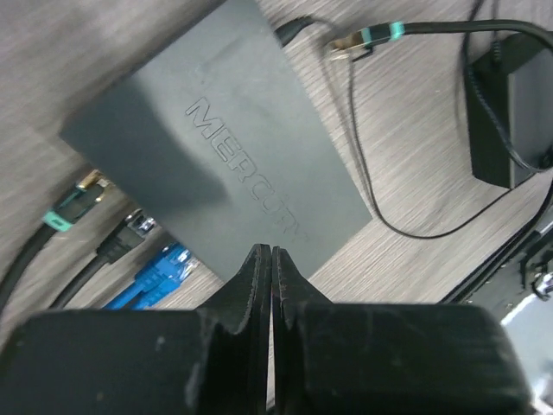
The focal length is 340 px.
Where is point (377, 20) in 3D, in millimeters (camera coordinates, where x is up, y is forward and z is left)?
(114, 203, -60)

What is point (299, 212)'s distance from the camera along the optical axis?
202mm

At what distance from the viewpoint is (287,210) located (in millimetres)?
198

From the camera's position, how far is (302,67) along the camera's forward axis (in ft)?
0.636

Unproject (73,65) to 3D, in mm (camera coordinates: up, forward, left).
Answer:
(62, 145, 88)

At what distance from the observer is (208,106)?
0.504 ft

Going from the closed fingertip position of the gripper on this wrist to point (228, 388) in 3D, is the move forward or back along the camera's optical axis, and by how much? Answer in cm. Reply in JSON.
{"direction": "back", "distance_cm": 10.4}

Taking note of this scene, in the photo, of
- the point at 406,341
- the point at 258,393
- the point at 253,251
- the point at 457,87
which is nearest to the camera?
the point at 406,341

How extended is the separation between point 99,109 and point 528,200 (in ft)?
1.424

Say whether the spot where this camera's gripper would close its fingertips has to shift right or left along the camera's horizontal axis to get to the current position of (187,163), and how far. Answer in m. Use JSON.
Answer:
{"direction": "left", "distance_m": 0.039}

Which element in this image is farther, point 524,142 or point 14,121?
point 524,142

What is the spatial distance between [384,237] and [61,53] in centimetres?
24.9

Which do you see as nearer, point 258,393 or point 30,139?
point 258,393

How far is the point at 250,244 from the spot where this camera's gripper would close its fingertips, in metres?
0.048

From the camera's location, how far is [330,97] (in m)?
0.210

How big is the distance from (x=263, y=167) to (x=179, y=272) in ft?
0.248

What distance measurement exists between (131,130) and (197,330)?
130 millimetres

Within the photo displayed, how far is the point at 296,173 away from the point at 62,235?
0.412ft

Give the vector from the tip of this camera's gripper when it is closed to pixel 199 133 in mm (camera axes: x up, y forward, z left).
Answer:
(53, 7, 33)

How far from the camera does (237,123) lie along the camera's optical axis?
16.3 centimetres

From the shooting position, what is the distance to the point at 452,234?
1.100 ft

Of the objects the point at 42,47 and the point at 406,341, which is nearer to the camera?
the point at 406,341

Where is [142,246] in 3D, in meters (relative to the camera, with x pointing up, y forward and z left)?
(-0.021, 0.191, 0.076)

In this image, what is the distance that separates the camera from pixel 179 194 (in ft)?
0.537

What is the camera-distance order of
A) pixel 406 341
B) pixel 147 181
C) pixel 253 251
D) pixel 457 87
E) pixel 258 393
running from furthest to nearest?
pixel 457 87, pixel 147 181, pixel 253 251, pixel 258 393, pixel 406 341

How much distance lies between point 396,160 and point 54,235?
0.743ft

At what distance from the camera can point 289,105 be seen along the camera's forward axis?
0.562 feet
